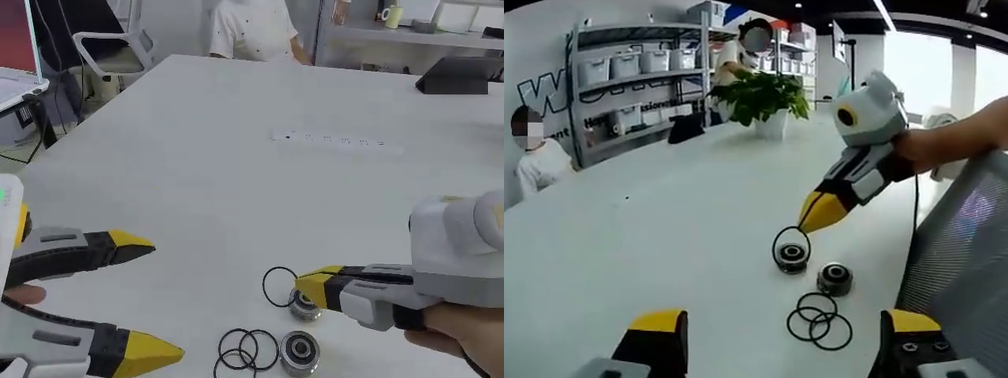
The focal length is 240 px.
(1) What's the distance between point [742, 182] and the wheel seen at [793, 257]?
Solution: 31.3 centimeters.
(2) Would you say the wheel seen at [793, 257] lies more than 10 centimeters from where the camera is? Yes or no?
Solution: Yes.
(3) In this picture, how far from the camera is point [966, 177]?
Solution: 24.5 centimeters.
